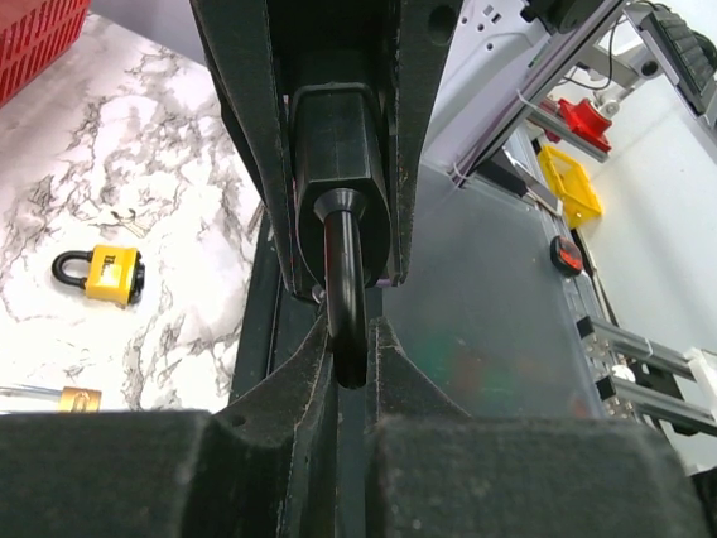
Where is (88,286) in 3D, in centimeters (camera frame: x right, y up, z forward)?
(-22.3, -1.4, 41.5)

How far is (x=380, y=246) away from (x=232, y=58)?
0.208ft

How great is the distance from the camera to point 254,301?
0.515 meters

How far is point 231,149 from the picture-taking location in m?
0.630

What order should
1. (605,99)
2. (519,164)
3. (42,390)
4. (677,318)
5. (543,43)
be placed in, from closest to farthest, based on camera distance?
(42,390) → (543,43) → (519,164) → (605,99) → (677,318)

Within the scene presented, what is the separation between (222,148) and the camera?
0.623 meters

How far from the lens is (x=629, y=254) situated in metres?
2.575

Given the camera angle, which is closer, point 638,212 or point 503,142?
point 503,142

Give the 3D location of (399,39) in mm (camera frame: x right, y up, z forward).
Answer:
(11, 61, 130)

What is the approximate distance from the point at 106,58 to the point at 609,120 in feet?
4.210

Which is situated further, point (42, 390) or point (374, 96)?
point (42, 390)

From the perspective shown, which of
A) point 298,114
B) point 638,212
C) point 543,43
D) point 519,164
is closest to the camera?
point 298,114

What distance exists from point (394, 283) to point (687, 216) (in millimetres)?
2695

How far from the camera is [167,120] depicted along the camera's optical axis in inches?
23.70

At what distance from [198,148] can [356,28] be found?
1.639 ft

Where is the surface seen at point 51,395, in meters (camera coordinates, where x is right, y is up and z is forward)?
(-0.227, -0.094, 0.372)

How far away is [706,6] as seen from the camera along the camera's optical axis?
8.139 feet

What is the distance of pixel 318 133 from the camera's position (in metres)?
0.134

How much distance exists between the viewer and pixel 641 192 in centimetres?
262.0

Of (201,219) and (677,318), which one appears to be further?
(677,318)

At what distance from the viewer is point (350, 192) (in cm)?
13.1

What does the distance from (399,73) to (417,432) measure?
0.120 meters

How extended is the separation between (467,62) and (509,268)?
0.432 metres
